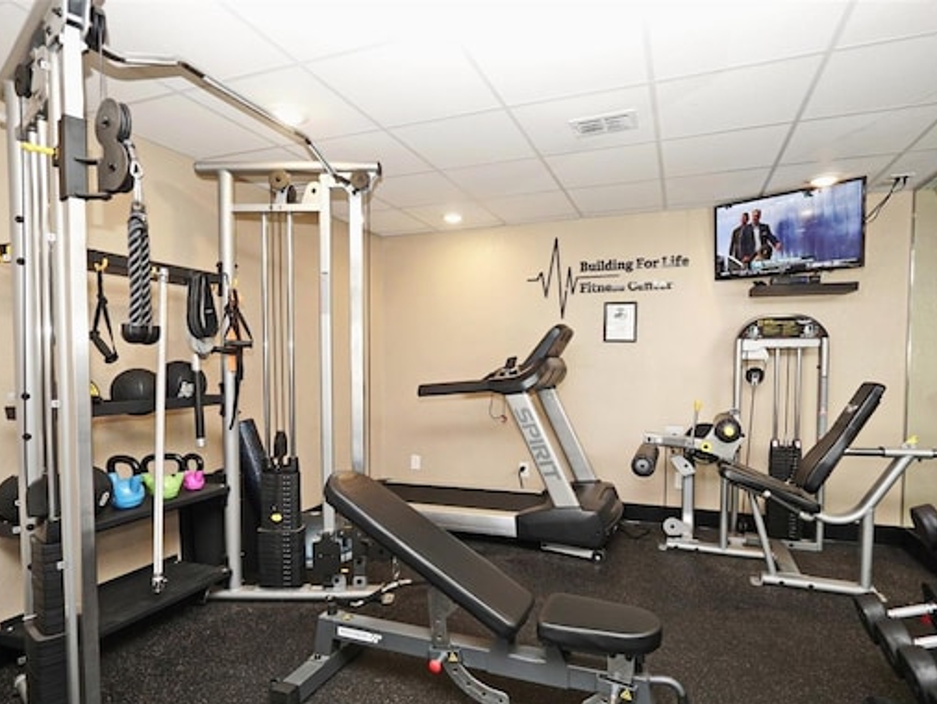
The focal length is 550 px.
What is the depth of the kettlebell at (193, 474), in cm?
273.8
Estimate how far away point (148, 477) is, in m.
2.609
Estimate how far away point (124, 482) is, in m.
2.432
